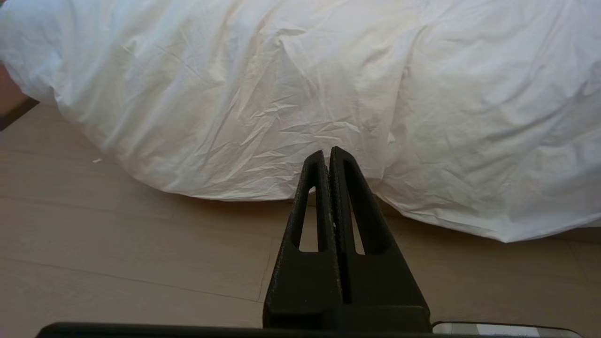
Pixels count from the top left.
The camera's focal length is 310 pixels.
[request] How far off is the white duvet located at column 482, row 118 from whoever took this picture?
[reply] Around 19.6 in.
